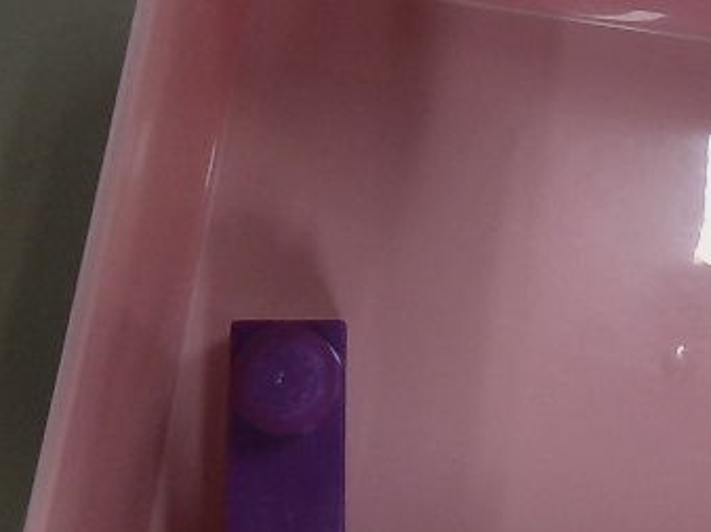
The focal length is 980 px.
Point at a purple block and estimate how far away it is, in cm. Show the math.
Location: (289, 362)
Edge pixels: (228, 487), (344, 488)
Span in the image = √((344 - 228)² + (488 - 487)²) = 116 px
True span ≈ 3.0 cm
Depth = focal length · true span / span in the image = 980 · 3.0 / 116 = 25.3 cm
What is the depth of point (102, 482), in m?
0.23
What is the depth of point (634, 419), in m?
0.30
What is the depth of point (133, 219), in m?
0.22
